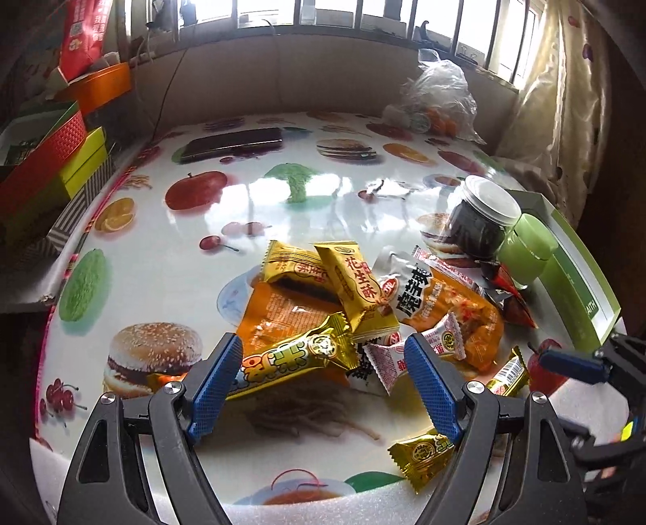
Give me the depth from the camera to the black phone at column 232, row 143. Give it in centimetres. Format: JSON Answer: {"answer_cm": 33.1}
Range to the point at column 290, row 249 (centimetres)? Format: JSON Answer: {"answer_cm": 18.6}
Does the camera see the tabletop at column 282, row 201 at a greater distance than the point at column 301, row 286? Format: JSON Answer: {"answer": true}
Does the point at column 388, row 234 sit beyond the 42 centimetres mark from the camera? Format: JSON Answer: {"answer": false}
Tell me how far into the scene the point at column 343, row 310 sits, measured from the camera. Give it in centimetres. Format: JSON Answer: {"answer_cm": 16.9}
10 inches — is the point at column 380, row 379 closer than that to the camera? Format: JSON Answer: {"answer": true}
